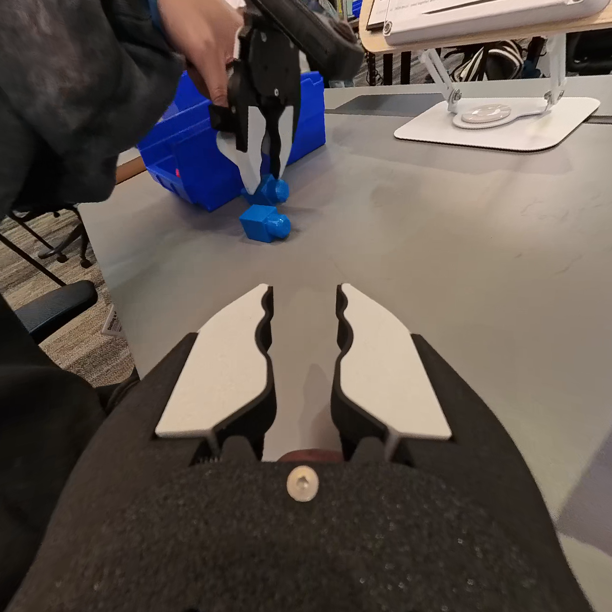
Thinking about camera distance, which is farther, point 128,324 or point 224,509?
point 128,324

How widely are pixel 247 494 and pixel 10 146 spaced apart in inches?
14.43

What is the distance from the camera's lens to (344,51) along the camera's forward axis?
198mm

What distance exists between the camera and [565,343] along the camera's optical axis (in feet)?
0.54

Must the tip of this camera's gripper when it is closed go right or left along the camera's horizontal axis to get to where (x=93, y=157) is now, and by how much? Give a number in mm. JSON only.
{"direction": "left", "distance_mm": 229}

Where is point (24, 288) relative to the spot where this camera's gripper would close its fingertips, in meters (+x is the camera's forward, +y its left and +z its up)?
(1.862, 2.196, 0.126)

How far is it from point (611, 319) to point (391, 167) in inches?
11.89

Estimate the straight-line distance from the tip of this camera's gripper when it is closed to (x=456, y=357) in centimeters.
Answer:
11.7

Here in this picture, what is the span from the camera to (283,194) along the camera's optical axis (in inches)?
12.72

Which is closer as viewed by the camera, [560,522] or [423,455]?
[423,455]

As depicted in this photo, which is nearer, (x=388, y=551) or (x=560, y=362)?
(x=388, y=551)

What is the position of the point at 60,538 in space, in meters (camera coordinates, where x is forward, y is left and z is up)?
(0.045, 0.043, -0.041)

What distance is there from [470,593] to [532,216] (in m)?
0.31

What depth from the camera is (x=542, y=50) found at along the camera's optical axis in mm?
1727

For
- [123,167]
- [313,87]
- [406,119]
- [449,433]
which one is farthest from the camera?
[123,167]

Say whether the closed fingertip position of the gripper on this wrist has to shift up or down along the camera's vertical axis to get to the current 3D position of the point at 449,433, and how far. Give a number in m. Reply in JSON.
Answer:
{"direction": "down", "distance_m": 0.040}

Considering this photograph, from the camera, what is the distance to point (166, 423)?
6.4 cm

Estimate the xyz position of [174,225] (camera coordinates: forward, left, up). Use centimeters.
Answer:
(41.4, 21.2, 13.0)

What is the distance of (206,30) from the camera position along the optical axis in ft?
0.78

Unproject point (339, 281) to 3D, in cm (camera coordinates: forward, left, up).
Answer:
(24.8, -3.3, 2.4)

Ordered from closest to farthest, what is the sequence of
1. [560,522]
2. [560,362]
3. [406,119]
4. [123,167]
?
[560,522]
[560,362]
[406,119]
[123,167]

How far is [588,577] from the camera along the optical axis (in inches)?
4.13

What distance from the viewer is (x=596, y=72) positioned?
3.841 feet

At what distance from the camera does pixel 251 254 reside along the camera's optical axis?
1.024 feet

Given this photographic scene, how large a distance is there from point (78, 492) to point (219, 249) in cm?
31.3

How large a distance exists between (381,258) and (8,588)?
345 mm

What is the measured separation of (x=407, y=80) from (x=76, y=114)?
3176 millimetres
